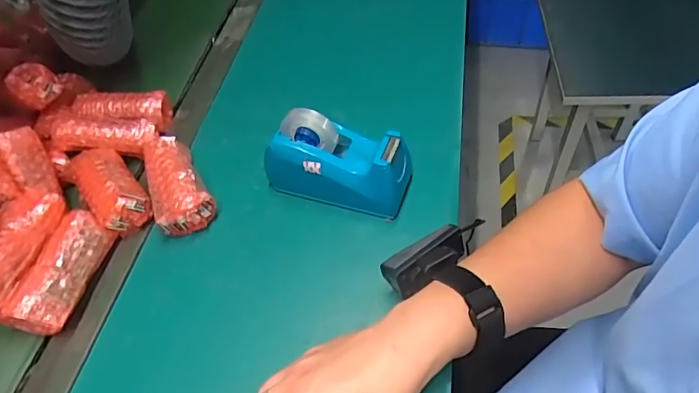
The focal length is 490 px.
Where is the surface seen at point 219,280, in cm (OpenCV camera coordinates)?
(-11.5, 7.4, 45.1)

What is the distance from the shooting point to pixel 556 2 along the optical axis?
105.6 cm

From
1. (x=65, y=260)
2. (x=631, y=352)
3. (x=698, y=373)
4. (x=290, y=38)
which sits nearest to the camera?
(x=698, y=373)

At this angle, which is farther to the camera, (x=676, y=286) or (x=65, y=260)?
(x=65, y=260)

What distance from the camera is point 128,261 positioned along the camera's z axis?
1.548 ft

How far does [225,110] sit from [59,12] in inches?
7.23

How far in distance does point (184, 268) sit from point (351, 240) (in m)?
0.154

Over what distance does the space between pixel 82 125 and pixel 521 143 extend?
1251 millimetres

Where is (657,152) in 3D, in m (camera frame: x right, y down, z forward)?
(0.219, -0.031, 0.328)

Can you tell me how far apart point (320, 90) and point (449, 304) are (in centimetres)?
129.7

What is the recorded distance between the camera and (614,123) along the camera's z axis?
146.3 centimetres

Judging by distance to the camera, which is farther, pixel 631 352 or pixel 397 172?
pixel 397 172

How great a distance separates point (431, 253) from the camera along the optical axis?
390 mm

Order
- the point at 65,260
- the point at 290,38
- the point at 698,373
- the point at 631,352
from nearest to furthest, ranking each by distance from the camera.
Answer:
the point at 698,373 < the point at 631,352 < the point at 65,260 < the point at 290,38

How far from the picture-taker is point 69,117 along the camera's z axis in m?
0.514

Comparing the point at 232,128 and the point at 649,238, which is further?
the point at 232,128

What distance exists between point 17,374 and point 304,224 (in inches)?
10.58

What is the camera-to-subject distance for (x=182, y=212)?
462mm

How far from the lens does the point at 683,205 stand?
0.982 feet

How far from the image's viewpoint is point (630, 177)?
34.1 cm

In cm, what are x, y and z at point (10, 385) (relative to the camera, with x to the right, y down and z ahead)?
(-28.3, 15.7, 43.9)

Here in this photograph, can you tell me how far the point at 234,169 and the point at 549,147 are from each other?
1170 millimetres

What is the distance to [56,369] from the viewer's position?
420mm
